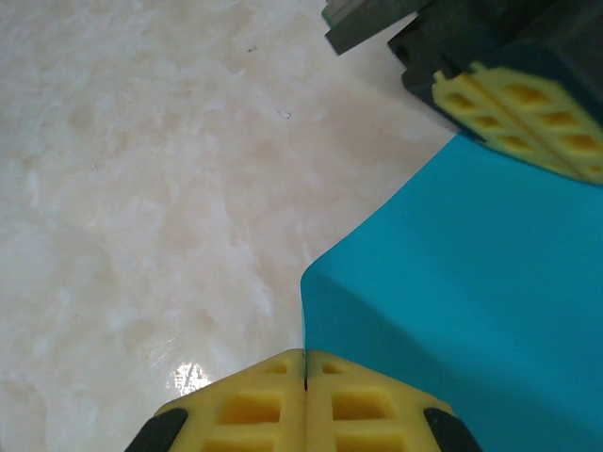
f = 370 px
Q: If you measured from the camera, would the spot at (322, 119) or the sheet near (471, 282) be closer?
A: the sheet near (471, 282)
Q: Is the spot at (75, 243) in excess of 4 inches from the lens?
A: yes
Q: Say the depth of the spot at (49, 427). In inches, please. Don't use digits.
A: five inches
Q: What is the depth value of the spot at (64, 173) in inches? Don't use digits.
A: eight inches
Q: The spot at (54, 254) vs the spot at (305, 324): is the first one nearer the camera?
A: no
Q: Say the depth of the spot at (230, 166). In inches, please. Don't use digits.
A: seven inches
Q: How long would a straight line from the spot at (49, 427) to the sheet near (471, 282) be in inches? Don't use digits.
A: six inches
